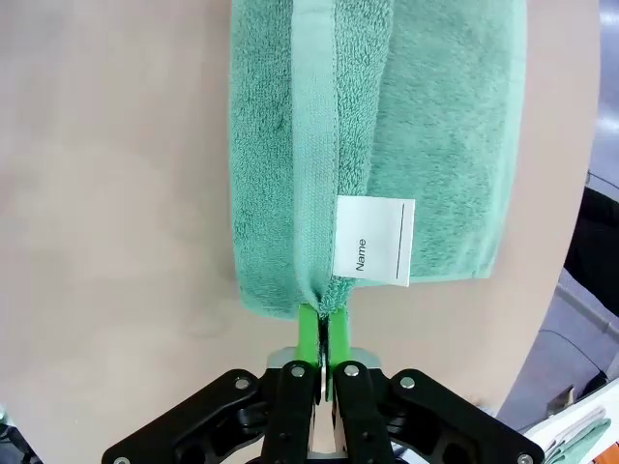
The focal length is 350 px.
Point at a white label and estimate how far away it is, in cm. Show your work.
Location: (373, 243)
Edge pixels: (335, 237), (411, 243)
Span in the image = √((411 - 335)² + (243 - 237)²) = 76 px
Real span ≈ 3.0 cm
Distance from the camera = focal length · real span / span in the image = 350 · 3.0 / 76 = 13.8 cm
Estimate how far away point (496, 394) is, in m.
0.360
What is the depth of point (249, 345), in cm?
25.3
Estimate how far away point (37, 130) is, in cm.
16.4
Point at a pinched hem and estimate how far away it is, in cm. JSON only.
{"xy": [311, 145], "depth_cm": 13.8}
